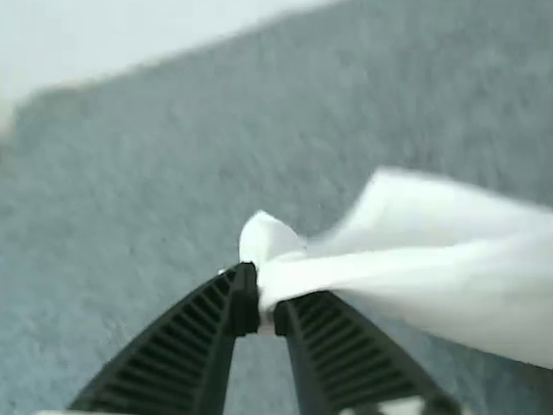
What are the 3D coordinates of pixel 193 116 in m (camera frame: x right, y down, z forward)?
(-0.086, -0.095, 0.481)

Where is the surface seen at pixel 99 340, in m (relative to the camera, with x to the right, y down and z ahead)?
(-0.144, 0.109, 0.384)

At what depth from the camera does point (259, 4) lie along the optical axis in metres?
0.496

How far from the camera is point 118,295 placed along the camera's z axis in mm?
400

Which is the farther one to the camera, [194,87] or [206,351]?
[194,87]

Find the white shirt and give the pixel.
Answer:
[444, 274]

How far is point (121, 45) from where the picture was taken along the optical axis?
0.542 meters

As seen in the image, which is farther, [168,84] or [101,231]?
[168,84]

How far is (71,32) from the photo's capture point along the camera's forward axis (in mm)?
529

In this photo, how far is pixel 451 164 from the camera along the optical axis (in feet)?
1.124

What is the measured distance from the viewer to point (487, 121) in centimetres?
34.9

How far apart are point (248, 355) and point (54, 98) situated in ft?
1.478

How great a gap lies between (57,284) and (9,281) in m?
0.064

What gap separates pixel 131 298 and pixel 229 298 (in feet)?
0.998

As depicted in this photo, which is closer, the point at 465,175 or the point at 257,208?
the point at 465,175

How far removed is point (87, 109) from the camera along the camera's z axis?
0.559 meters

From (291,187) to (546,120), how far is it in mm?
198

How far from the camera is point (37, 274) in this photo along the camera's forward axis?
451 mm
